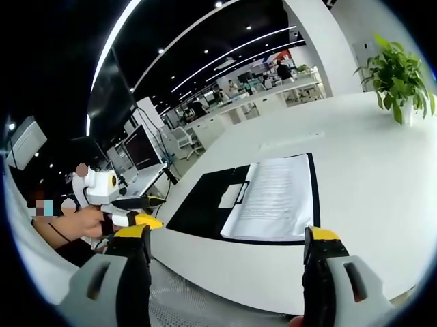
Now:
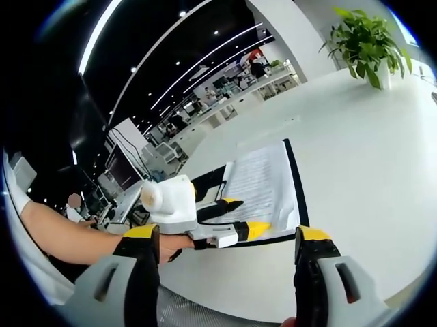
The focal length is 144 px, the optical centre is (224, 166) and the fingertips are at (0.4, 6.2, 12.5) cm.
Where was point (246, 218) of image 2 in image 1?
[264, 218]
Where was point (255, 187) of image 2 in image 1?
[276, 191]
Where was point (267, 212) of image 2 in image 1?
[285, 216]
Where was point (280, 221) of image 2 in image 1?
[297, 227]
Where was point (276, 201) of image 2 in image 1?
[295, 209]
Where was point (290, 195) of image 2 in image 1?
[308, 207]
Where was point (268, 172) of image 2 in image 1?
[290, 180]
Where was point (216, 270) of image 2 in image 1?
[225, 259]
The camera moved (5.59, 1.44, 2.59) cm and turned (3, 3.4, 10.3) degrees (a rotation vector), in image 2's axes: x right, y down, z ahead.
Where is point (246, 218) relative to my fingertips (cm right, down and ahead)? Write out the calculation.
Same point in image 1: (264, 218)
Lens distortion: too large to triangulate
Depth by eye ≈ 27.4 cm
Right of the camera ≈ 4.4 cm
Down from the camera ≈ 10.4 cm
Offset = (right, down, depth) - fingertips = (4.4, 10.4, 27.4) - (0.4, 6.2, 12.5) = (4.0, 4.2, 14.9) cm
Is that point where the fingertips would close? no
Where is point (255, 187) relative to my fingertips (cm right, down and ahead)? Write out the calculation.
Same point in image 1: (276, 191)
Lens distortion: too large to triangulate
Depth by eye ≈ 33.5 cm
Right of the camera = (x - centre x) · depth / focal length = (255 - 224) · 33.5 / 144 = 7.2 cm
Down from the camera = (y - centre y) · depth / focal length = (187 - 166) · 33.5 / 144 = 4.9 cm
Offset = (right, down, depth) - fingertips = (7.2, 4.9, 33.5) - (0.4, 6.2, 12.5) = (6.8, -1.3, 21.0) cm
Is that point where the fingertips would close? no
